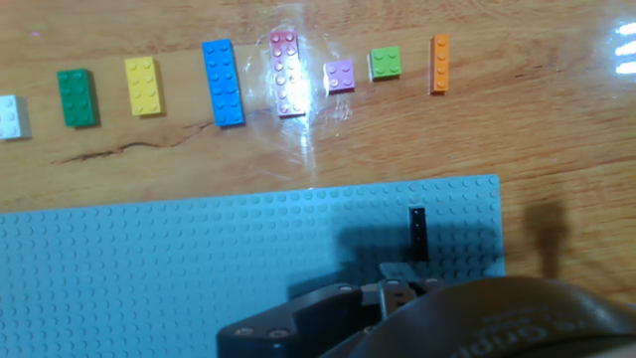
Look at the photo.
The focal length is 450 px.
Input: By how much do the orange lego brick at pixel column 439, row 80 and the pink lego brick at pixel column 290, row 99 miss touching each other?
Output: 74mm.
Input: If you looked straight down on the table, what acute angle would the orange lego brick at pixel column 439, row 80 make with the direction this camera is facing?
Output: 3 deg.
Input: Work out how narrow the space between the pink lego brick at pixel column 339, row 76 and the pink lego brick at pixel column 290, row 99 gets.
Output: 13mm.
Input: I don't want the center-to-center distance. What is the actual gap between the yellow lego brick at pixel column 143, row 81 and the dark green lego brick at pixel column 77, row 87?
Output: 20mm.
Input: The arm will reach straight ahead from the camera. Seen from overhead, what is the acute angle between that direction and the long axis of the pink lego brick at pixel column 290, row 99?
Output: 2 deg.
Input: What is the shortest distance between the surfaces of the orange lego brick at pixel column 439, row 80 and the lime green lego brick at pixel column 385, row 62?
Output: 18mm.
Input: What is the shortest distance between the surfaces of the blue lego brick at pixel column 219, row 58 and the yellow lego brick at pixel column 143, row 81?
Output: 27mm.
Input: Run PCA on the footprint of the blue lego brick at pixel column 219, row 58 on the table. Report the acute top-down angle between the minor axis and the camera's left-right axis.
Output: 5 deg.
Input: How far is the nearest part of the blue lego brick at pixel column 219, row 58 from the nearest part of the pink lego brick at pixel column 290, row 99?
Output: 20mm.
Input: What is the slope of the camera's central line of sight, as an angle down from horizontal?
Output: 87 deg.
